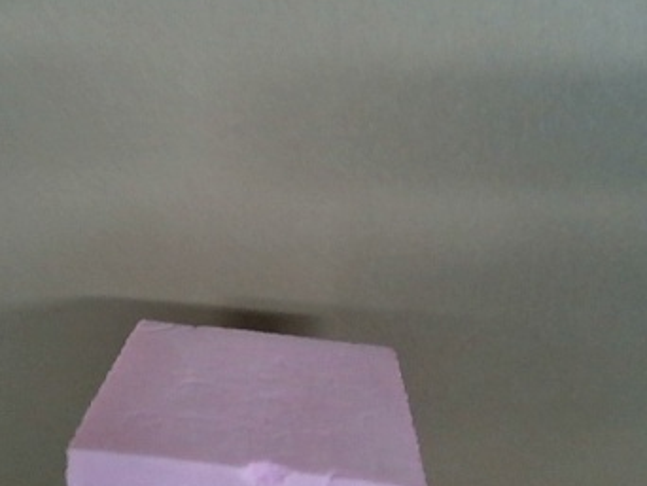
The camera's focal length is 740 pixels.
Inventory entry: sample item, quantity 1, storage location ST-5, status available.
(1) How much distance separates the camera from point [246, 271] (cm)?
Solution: 20.5
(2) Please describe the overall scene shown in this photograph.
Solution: A pale pink block with flat faces and slightly uneven edges appears at the bottom of the view, partly cut off by the frame. Behind it is a plain grey-brown background with soft shadows, including a darker patch just beyond the far edge of the block.
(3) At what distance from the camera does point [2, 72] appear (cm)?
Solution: 18.2
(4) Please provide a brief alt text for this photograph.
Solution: Pink block against a plain grey-brown background
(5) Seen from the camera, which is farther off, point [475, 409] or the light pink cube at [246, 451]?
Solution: point [475, 409]
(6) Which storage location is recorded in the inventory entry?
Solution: The recorded storage location is ST-5.
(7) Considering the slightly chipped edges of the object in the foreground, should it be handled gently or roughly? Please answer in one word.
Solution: Gently
